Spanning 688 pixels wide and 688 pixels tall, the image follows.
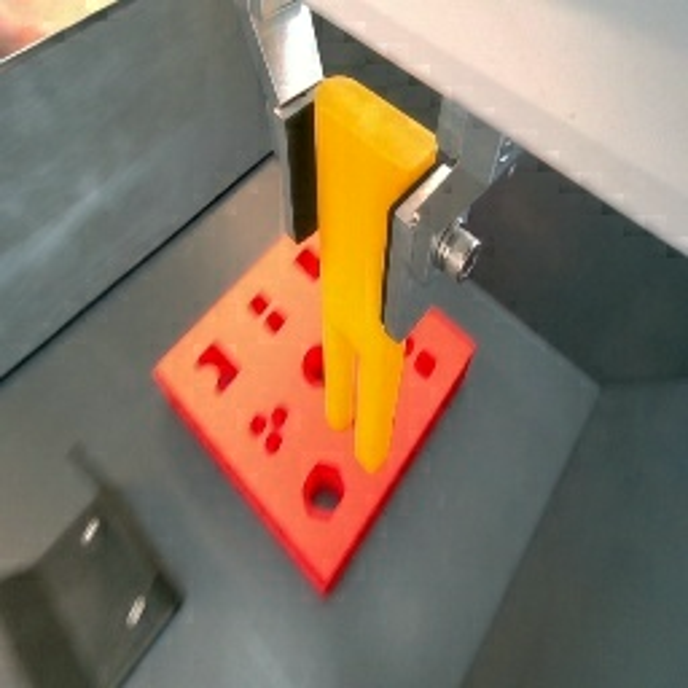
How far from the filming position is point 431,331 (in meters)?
0.435

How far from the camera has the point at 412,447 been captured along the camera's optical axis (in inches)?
15.03

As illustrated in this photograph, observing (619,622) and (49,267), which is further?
(49,267)

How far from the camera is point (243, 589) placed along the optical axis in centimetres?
37.7

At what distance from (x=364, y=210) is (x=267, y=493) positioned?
278mm

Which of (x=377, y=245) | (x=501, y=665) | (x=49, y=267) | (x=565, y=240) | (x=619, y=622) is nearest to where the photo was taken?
(x=377, y=245)

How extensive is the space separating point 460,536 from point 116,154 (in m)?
0.517

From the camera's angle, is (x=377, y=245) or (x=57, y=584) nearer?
(x=377, y=245)

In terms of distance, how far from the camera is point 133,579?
1.221 ft

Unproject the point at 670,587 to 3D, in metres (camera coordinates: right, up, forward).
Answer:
(0.238, -0.130, 0.296)

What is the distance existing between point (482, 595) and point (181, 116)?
55.3 centimetres

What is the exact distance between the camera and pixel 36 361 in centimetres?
47.4

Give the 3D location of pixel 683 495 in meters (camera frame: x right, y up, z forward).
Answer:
(0.276, -0.091, 0.330)

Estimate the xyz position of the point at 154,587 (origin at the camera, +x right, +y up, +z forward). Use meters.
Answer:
(-0.137, -0.138, 0.313)

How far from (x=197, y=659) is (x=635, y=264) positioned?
0.477 m

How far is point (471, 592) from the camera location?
377mm

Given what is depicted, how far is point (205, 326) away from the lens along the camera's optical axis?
0.435 metres

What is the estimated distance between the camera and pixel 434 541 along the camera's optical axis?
396 mm

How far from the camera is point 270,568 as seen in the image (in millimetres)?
385

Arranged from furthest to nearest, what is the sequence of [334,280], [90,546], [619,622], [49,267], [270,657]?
1. [49,267]
2. [90,546]
3. [270,657]
4. [619,622]
5. [334,280]

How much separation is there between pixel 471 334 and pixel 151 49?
0.487 m

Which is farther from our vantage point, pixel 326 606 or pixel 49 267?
pixel 49 267

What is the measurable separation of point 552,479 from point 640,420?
3.61 inches
